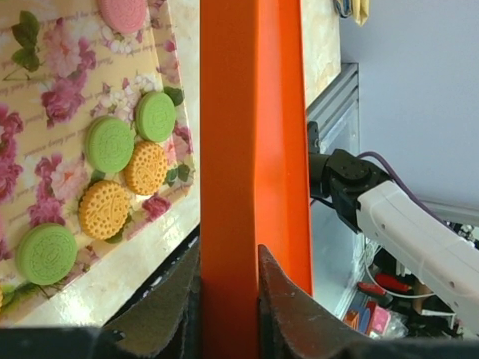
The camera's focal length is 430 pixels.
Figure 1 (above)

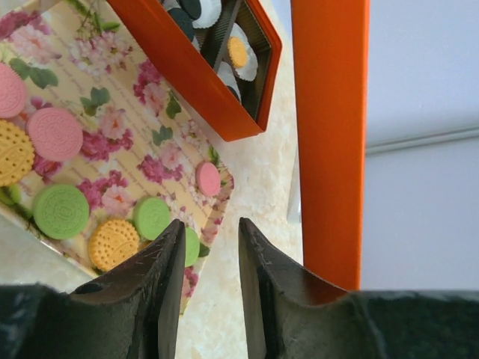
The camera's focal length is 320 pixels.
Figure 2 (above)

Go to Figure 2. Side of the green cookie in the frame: left.
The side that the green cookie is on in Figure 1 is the left.
